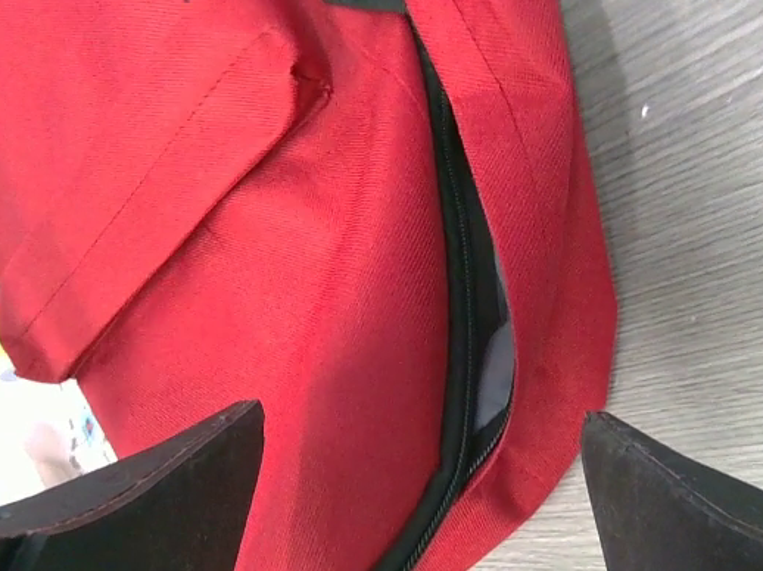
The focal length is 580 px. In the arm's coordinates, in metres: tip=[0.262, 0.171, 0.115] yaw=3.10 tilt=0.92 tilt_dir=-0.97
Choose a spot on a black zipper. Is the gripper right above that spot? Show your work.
Black zipper: pixel (463, 454)
Where the gripper would land: (505, 388)
Error right in the image ≈ -0.007 m
Error up in the image ≈ -0.019 m
Image right, in the arm's axes = (cos(yaw), sin(yaw)) = (cos(3.10), sin(3.10)) = (-0.999, 0.042)
Image up, in the arm's axes = (-sin(yaw), cos(yaw)) = (-0.042, -0.999)
Move = error right · image right + error up · image up = -0.007 · (-0.999, 0.042) + (-0.019) · (-0.042, -0.999) = (0.008, 0.019) m
New position = tip + move = (0.262, 0.171) + (0.008, 0.019) = (0.270, 0.190) m
Distance to move = √(0.008² + 0.019²) = 0.021 m
Lined up (within 0.02 m)? 0.021 ≥ 0.02, so no
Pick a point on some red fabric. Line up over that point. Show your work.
Red fabric: pixel (198, 196)
Where the gripper would land: (505, 388)
Error right in the image ≈ -0.122 m
Error up in the image ≈ 0.063 m
Image right, in the arm's axes = (cos(yaw), sin(yaw)) = (cos(3.10), sin(3.10)) = (-0.999, 0.042)
Image up, in the arm's axes = (-sin(yaw), cos(yaw)) = (-0.042, -0.999)
Move = error right · image right + error up · image up = -0.122 · (-0.999, 0.042) + 0.063 · (-0.042, -0.999) = (0.119, -0.068) m
New position = tip + move = (0.262, 0.171) + (0.119, -0.068) = (0.381, 0.103) m
Distance to move = √(0.119² + (-0.068)²) = 0.137 m
Lined up already (within 0.02 m)? 0.137 ≥ 0.02, so no
